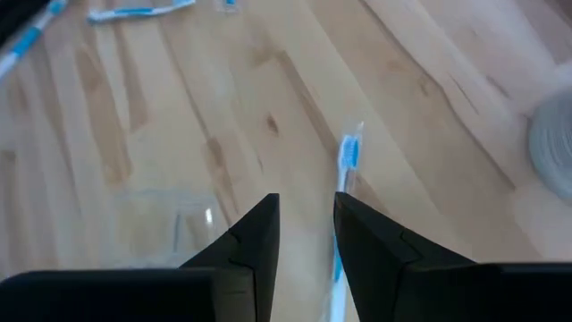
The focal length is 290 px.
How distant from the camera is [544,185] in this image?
0.21 metres

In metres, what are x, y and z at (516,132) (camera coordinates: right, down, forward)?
(0.183, -0.020, 0.228)

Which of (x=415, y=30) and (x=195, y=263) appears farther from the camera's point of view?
(x=415, y=30)

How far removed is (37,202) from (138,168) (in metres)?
0.16

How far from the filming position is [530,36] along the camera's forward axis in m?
0.24

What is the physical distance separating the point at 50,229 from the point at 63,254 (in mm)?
40

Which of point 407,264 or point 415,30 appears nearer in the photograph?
point 407,264

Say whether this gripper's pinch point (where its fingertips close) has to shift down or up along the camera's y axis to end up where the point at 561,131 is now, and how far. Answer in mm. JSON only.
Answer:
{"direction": "up", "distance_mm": 35}

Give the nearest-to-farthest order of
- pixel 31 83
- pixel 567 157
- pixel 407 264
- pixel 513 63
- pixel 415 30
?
pixel 407 264 < pixel 567 157 < pixel 513 63 < pixel 415 30 < pixel 31 83

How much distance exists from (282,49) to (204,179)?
0.16 meters

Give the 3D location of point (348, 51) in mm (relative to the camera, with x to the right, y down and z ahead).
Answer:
(63, -105, 286)

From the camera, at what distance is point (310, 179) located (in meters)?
0.27

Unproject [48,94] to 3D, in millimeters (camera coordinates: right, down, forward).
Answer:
(-339, -92, 413)

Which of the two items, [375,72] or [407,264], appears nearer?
[407,264]

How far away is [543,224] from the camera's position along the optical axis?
8.27 inches

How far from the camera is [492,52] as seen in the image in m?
0.25

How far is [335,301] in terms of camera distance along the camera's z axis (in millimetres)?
237

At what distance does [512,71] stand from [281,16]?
224mm

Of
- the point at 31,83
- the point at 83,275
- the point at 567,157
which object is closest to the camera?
the point at 83,275

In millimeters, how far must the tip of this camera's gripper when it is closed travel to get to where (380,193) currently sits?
158

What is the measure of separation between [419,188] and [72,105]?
43.9 cm

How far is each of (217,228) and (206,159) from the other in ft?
0.24

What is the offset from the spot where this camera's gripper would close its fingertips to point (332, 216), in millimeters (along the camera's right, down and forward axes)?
(31, 33, 149)

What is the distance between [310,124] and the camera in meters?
0.28

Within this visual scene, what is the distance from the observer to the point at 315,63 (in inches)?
11.59

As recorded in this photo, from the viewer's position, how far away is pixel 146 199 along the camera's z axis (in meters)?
0.32

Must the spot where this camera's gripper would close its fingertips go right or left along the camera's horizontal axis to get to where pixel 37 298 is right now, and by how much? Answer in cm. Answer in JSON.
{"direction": "left", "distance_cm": 4.1}
